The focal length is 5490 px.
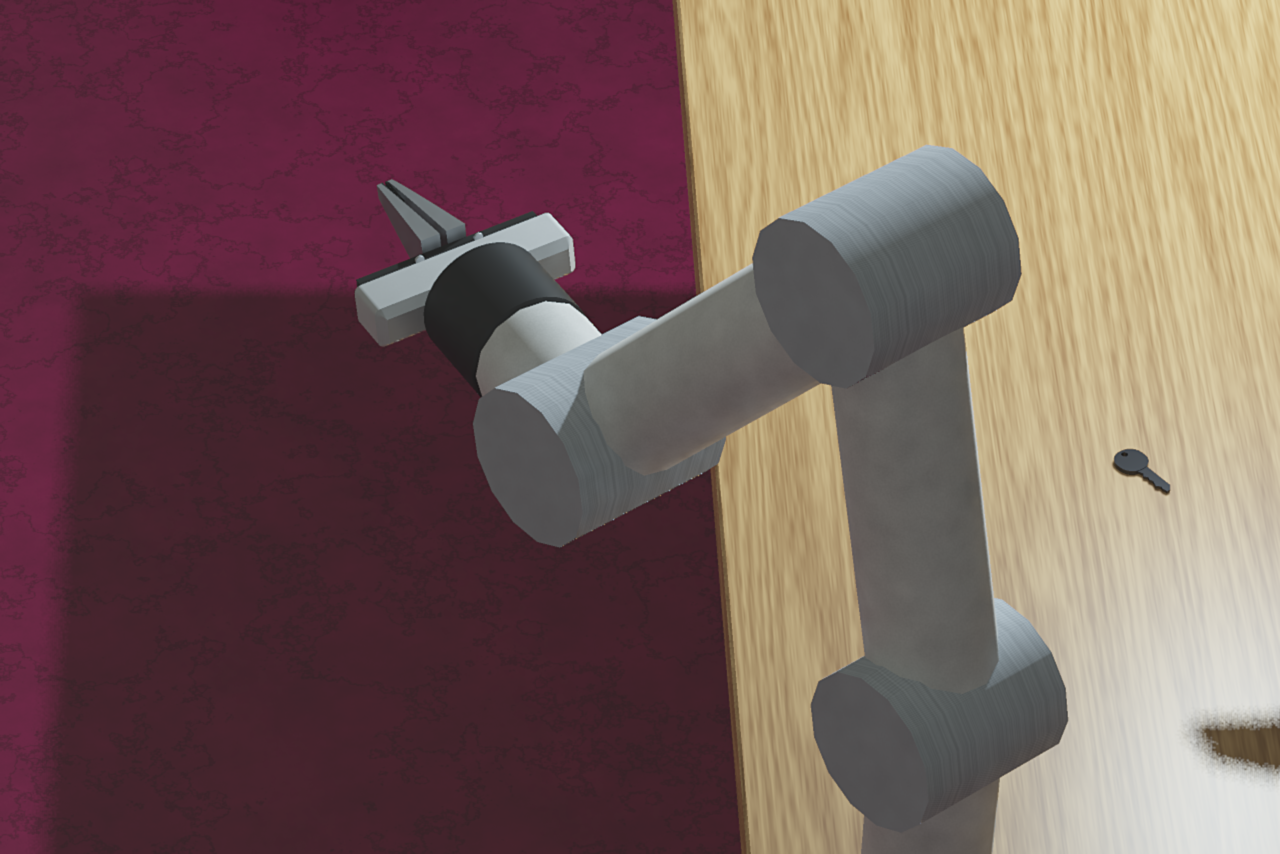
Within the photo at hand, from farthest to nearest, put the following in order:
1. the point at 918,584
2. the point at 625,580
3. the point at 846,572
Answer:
1. the point at 625,580
2. the point at 846,572
3. the point at 918,584

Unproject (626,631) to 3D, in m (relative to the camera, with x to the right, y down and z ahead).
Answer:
(-0.010, 0.152, 4.076)

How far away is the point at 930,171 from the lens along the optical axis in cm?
253.8

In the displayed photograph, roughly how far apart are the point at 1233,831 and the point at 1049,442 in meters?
0.326

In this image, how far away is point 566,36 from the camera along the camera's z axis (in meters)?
4.657

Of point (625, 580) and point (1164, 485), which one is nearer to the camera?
point (1164, 485)

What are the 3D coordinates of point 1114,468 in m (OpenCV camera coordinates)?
(0.269, 0.024, 3.113)

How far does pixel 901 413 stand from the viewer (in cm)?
255.1

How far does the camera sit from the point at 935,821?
8.760 feet

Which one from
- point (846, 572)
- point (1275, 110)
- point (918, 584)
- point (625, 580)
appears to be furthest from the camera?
point (625, 580)

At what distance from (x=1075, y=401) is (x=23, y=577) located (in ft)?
3.897

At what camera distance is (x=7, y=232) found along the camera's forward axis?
4.425m

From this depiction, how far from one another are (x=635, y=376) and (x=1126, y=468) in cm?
54.3

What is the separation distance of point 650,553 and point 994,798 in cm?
147.2

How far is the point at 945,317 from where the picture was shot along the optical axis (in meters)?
2.528

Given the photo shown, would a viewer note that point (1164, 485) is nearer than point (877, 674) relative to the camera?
No

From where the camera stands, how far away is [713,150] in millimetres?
3333

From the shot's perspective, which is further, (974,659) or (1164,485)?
(1164,485)

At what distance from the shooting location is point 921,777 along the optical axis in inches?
103.00

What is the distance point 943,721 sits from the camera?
261.8 cm

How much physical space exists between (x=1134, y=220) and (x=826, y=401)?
0.260 m

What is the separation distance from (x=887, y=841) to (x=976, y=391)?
52.7 centimetres

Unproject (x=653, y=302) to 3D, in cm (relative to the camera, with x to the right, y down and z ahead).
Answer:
(1.1, -9.9, 438.1)
